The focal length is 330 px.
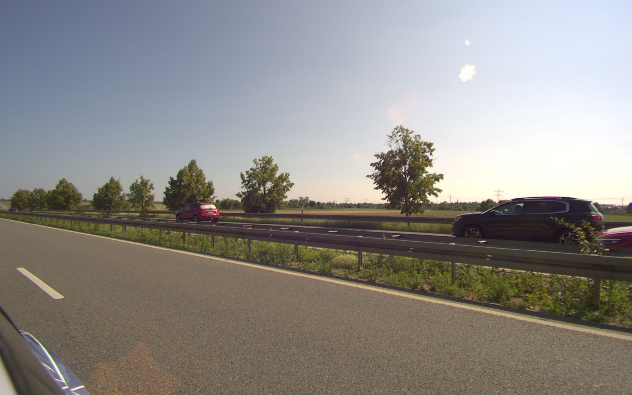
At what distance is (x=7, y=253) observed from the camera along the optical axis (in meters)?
9.98

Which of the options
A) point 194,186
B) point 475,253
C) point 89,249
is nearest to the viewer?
point 475,253

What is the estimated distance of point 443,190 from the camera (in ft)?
68.0

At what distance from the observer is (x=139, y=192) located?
51660mm

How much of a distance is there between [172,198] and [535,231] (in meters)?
39.6

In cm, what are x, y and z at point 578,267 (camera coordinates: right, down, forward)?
(370, 96, 454)

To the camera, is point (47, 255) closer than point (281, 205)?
Yes

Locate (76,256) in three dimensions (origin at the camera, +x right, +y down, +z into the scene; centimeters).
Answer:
(-659, 165, 921)

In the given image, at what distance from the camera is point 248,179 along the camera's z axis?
104 ft

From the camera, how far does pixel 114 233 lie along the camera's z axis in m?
17.3

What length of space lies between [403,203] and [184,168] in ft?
96.5

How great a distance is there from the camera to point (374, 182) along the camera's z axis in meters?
23.5

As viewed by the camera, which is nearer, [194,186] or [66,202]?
[194,186]

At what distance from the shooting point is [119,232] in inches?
687

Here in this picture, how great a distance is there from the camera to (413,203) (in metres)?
21.1

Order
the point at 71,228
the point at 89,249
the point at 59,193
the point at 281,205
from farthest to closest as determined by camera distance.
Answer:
the point at 59,193 → the point at 281,205 → the point at 71,228 → the point at 89,249

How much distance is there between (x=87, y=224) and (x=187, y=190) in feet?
67.3

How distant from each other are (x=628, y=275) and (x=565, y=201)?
7.10m

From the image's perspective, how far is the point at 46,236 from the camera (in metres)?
15.6

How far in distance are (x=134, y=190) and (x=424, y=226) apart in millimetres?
47896

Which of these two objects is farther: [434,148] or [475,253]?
[434,148]

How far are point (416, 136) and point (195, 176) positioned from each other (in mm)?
28561

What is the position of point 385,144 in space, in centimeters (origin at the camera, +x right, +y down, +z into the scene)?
(520, -350, 2289)
